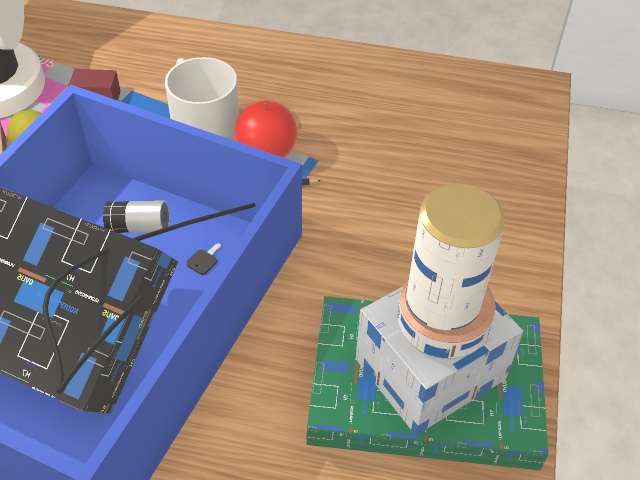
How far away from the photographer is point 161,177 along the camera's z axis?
1024 millimetres

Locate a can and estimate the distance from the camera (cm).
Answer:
(453, 255), 64.7 cm

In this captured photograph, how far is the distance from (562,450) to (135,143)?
0.985m

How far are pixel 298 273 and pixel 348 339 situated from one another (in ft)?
0.421

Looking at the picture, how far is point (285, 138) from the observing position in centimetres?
103.4

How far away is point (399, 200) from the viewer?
1.042 metres

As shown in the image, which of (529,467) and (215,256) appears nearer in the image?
(529,467)

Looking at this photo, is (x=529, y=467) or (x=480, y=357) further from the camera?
(x=529, y=467)

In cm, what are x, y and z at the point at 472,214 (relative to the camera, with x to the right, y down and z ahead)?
(11.8, -2.0, 65.4)

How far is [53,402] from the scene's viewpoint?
0.854 meters

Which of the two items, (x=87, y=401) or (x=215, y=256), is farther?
(x=215, y=256)

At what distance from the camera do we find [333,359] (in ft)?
2.805

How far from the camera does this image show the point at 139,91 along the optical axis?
3.816ft

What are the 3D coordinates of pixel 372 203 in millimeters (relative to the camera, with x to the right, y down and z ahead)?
(65, -45, 1038)

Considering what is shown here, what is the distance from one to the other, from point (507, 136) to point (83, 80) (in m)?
0.567

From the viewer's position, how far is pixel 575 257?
1821mm

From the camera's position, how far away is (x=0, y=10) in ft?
3.373

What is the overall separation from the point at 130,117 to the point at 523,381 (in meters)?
0.520
